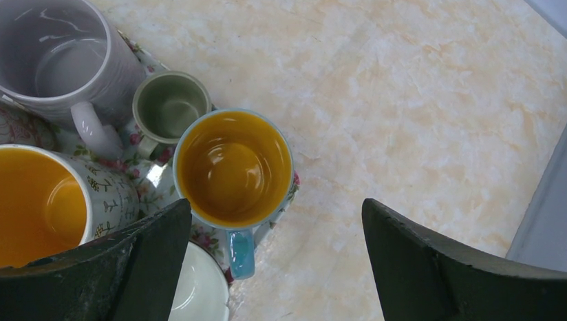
1. What is the distance between the camera and the spot at (16, 70), in centimeters?
24.2 centimeters or so.
2. Compare the depth of the sprigged white cup at (111, 196) and the light blue cup at (233, 169). Which is farther?
It would be the light blue cup.
3. The tray at (156, 184) — depth, in centimeters?
Roughly 30.1 centimeters.
4. how far away is the grey-green cup at (168, 105) from the camera in this shot
(in centimeters)
29.8 centimeters or so.
5. So how far away from us is the spot at (270, 156) in this picture, in centimeters?
Maybe 26.8 centimeters.
6. Is the spot at (341, 211) more than 20 centimeters from where the picture was taken? Write 1 for yes and 0 for no.
1
7. Check whether the spot at (190, 91) lies at a greater depth than the spot at (160, 273). Write 1 for yes and 0 for no.
1
8. Depth reading at the spot at (272, 154), in centimeters?
Looks like 25.5 centimeters.
